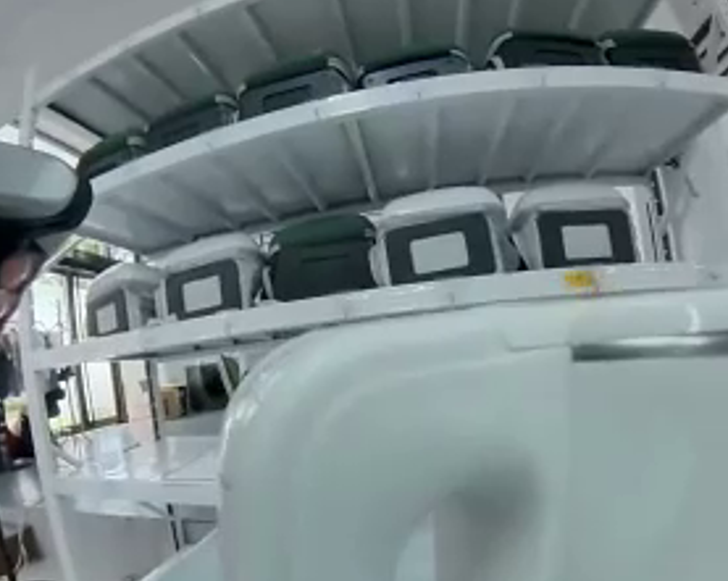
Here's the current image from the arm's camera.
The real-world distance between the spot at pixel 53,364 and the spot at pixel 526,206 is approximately 130.0 centimeters.
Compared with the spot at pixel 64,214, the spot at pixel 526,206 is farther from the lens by 81.6 centimeters.
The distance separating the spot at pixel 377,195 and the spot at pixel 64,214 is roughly 128.2 centimeters.
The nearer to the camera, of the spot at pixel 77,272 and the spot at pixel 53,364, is the spot at pixel 53,364.
